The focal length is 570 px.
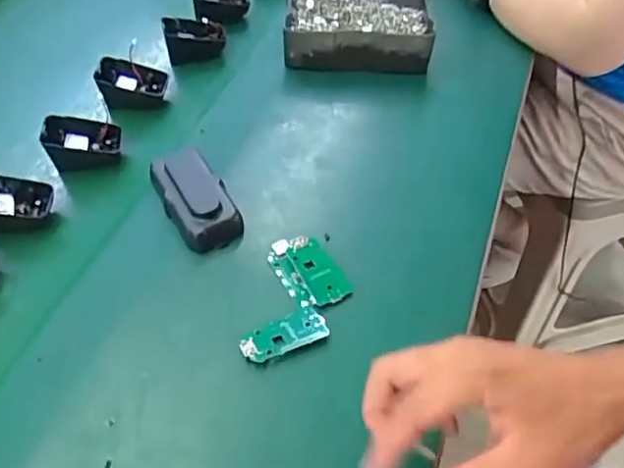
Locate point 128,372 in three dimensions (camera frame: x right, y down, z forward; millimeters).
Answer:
(-131, 99, 398)

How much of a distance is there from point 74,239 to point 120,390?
6.60 inches

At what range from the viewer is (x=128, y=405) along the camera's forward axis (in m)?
0.380

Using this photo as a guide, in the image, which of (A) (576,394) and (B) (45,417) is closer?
(A) (576,394)

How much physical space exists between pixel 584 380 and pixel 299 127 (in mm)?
375

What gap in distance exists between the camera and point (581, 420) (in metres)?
0.266

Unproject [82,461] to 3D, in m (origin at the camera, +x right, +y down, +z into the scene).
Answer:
(-0.147, 0.146, 0.353)

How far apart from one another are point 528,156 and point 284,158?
0.455m

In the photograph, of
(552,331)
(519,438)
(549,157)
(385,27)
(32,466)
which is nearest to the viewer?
(519,438)

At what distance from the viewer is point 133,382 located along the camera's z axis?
392 mm

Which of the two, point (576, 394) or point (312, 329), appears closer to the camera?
point (576, 394)

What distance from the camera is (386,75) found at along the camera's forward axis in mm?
647

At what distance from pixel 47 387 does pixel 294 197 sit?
0.834 ft

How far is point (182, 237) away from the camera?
476mm

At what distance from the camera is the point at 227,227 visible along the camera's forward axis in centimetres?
46.9

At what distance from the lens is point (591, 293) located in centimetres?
132.1

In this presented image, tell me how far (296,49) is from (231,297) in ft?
1.022

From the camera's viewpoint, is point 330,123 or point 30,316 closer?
point 30,316

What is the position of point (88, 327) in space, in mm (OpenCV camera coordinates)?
(-168, 71, 424)

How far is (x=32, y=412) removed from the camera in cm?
37.7

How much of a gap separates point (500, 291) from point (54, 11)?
0.899 m

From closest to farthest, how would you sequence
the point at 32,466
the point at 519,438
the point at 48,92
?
1. the point at 519,438
2. the point at 32,466
3. the point at 48,92

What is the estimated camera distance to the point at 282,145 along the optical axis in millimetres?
559
